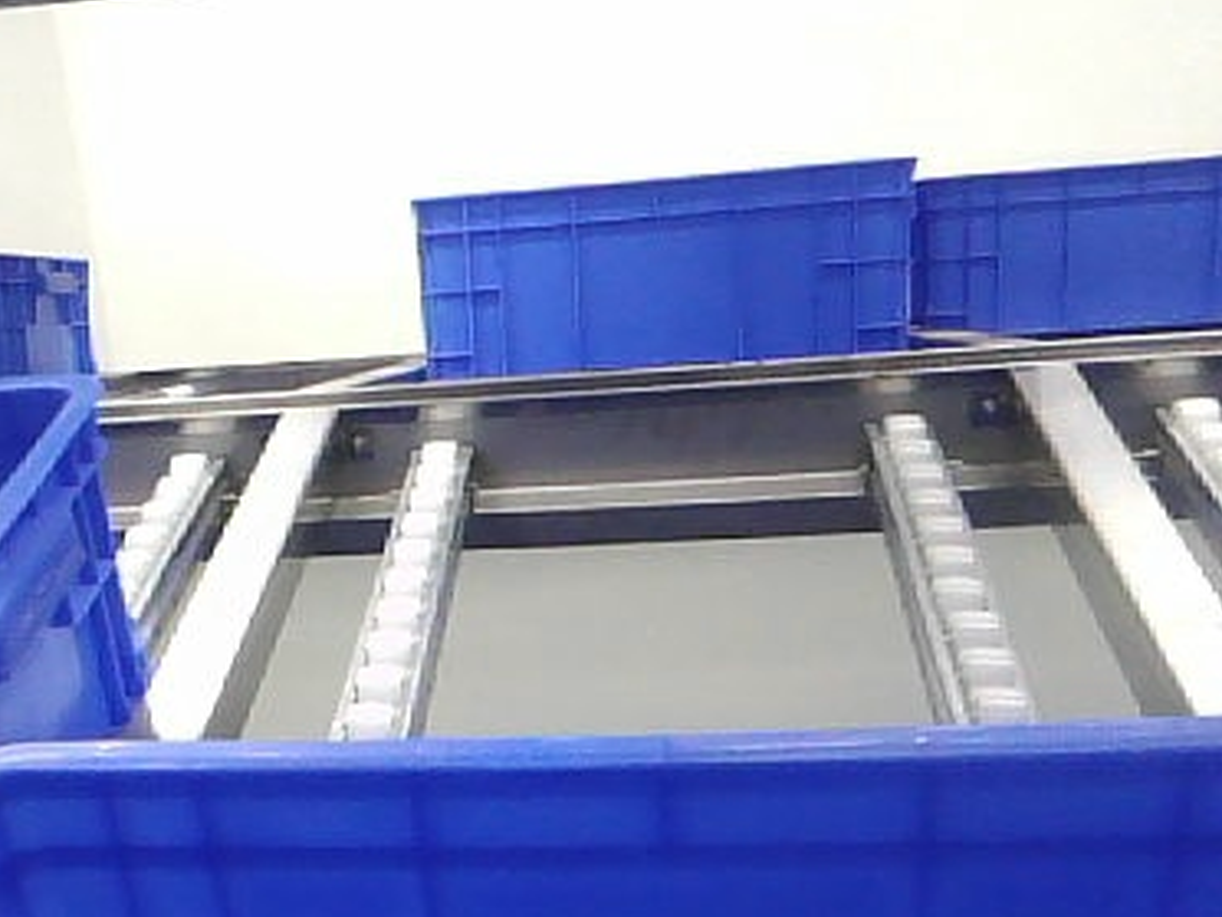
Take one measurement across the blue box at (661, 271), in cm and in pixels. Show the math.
True span ≈ 40.1 cm
Edges: (425, 290), (909, 253)
Span in pixels = √((909 − 425)² + (290 − 253)²) = 485 px
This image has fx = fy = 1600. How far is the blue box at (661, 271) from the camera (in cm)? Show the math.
Distance from the camera = focal length × true span ÷ span in pixels = 1600 × 40.1 ÷ 485 = 132.3 cm
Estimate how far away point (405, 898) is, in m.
0.471
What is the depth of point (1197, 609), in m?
0.749
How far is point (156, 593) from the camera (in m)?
0.941
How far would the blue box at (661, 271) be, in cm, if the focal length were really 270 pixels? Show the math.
Distance from the camera = focal length × true span ÷ span in pixels = 270 × 40.1 ÷ 485 = 22.3 cm
